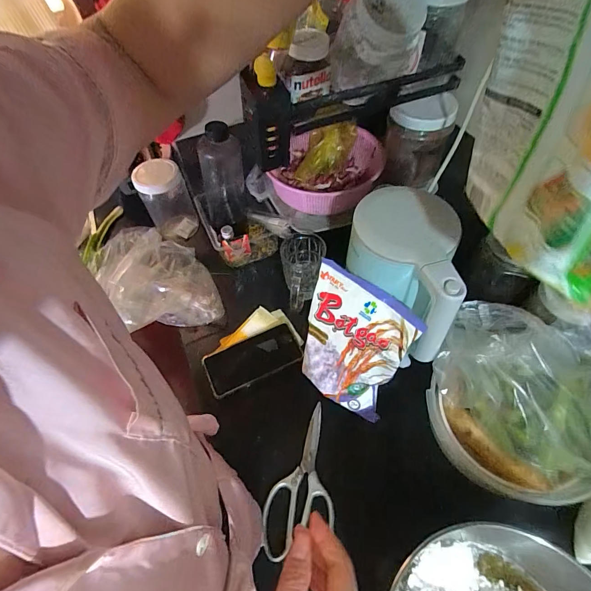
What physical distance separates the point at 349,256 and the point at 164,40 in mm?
314

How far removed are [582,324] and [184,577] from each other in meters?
0.529

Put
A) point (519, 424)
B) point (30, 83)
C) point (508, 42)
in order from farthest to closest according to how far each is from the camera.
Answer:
point (519, 424) → point (508, 42) → point (30, 83)

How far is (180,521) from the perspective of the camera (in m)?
0.216

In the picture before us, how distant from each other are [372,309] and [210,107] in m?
0.437

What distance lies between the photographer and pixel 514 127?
0.258m

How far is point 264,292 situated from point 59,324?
57.8 cm

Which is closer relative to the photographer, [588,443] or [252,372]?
[588,443]

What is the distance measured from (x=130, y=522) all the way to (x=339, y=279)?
13.95 inches

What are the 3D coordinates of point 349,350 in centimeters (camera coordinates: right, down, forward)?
(7.6, 7.6, 48.7)

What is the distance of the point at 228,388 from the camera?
1.884 ft

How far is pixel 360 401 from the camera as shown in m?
0.536

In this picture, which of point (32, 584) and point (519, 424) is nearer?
point (32, 584)

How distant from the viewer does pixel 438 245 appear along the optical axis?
400 millimetres

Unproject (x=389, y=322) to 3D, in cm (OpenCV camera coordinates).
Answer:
(11.9, 3.4, 44.2)

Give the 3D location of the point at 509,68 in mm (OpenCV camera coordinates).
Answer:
(148, -157, 241)

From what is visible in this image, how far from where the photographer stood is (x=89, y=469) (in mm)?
186

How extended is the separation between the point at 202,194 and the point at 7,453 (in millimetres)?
676

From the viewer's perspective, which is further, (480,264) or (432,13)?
(480,264)

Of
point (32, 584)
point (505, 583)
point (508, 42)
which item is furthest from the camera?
point (505, 583)

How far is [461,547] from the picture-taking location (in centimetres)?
39.4

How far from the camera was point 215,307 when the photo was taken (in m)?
0.649

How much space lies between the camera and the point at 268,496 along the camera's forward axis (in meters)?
0.481
